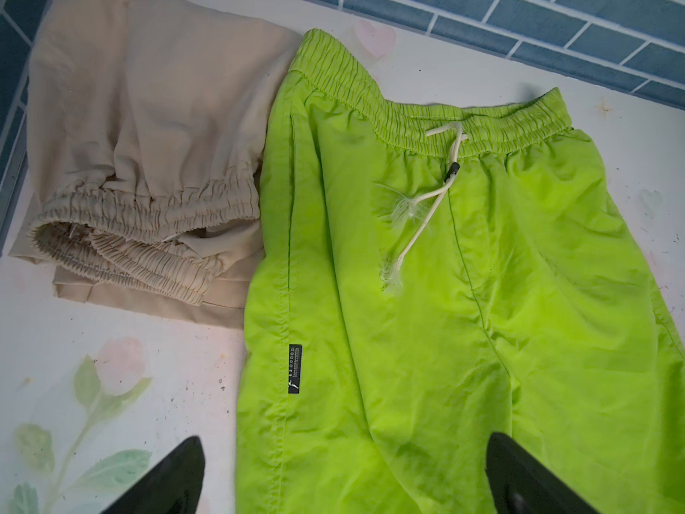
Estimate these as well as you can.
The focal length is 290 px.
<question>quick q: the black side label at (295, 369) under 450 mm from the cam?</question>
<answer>Yes.</answer>
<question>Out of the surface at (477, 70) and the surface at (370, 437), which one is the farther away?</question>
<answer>surface at (477, 70)</answer>
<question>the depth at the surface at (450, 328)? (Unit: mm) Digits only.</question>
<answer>297</answer>
